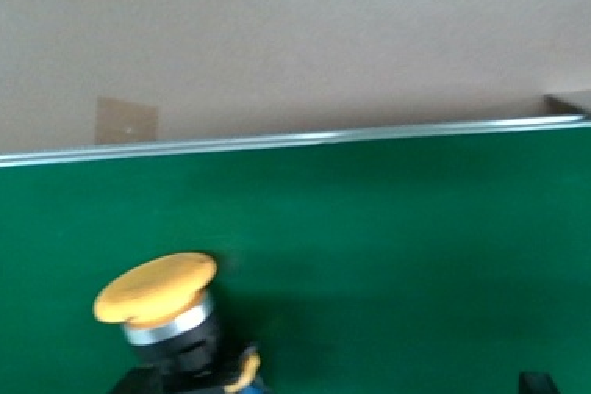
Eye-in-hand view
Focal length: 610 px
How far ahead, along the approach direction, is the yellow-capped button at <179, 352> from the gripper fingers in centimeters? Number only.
2.8

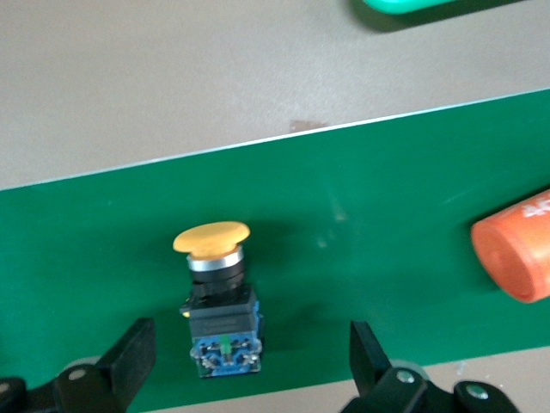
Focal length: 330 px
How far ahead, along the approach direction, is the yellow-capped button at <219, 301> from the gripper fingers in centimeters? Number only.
0.6

